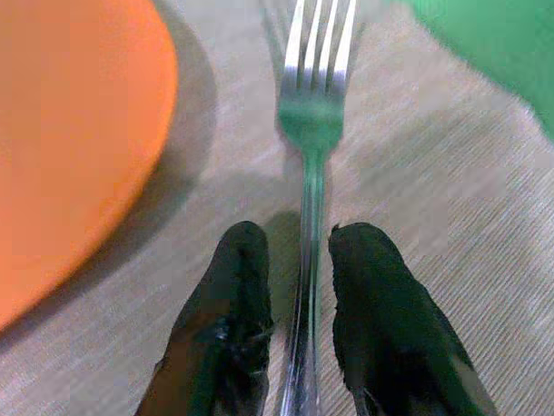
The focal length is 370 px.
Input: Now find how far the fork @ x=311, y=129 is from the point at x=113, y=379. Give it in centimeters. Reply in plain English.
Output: The actual distance between the point at x=113, y=379 and the fork @ x=311, y=129 is close to 10.1 cm.
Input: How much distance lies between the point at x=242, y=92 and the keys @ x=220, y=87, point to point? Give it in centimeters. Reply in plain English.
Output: I can't find the keys in this picture.
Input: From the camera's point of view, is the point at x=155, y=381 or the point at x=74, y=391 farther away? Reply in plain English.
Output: Of the point at x=74, y=391 and the point at x=155, y=381, the one with the larger depth is the point at x=74, y=391.
